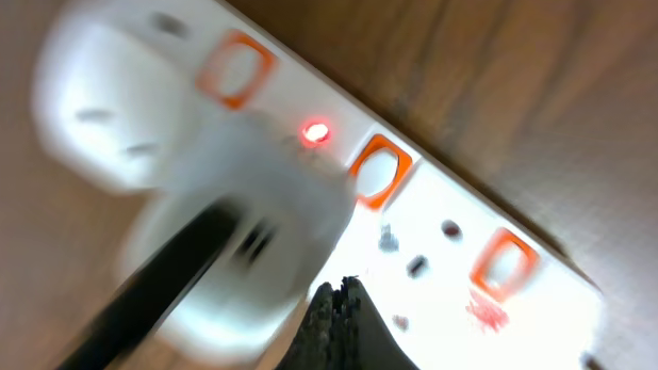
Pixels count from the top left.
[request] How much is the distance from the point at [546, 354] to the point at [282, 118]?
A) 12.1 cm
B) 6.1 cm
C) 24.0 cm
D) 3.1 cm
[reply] A
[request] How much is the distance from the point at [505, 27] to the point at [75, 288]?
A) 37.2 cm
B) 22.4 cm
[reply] B
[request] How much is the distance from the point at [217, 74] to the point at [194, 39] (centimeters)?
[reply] 1.2 cm
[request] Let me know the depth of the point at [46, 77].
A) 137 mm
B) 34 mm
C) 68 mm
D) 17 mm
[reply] A
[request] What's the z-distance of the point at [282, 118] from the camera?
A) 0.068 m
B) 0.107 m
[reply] B
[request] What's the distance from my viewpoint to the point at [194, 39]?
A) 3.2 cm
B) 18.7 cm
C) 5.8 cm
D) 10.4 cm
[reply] D
